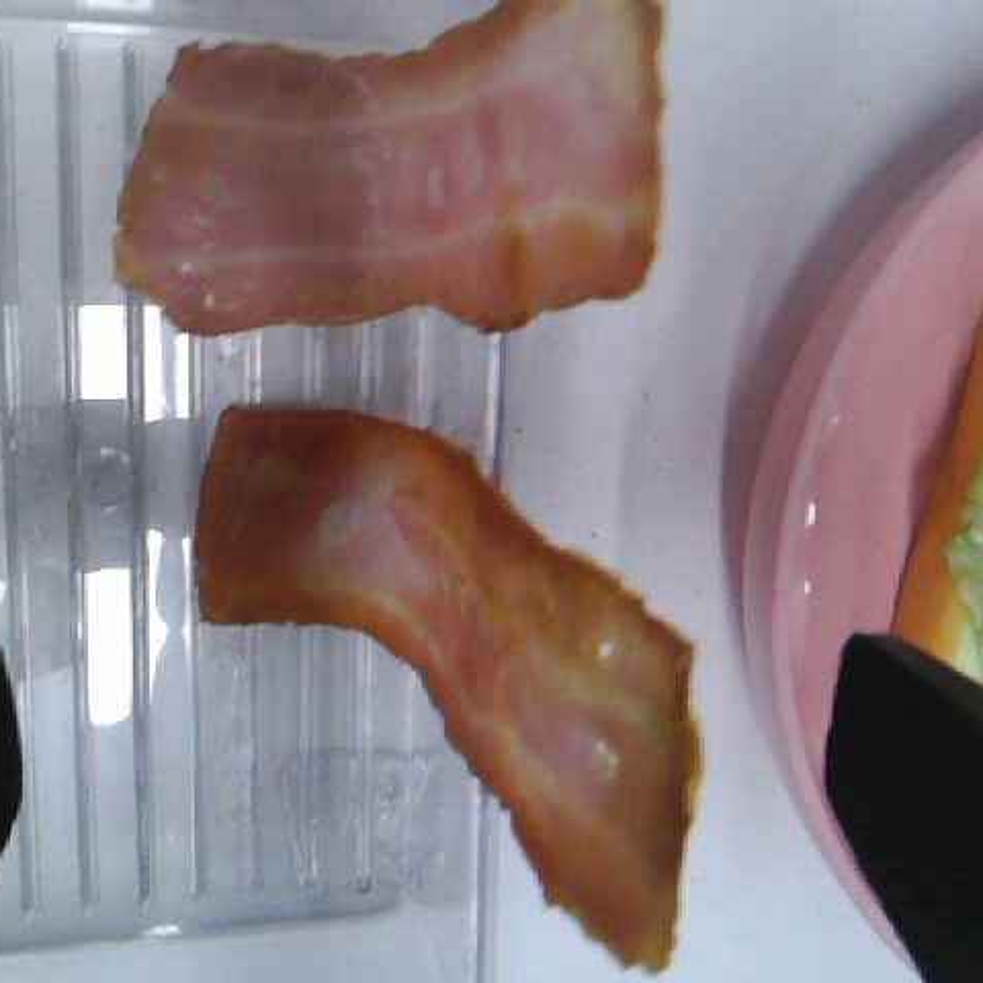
Q: By how much should the gripper move forward to bring its tips level with the bacon at (449, 656)? Reply in plain English.
A: Roughly 4.0cm ahead of the tips.
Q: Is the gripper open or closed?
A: Open
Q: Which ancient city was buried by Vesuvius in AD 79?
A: Pompeii
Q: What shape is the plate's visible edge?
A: Curved, like part of a circle
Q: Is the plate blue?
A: No, it's pink
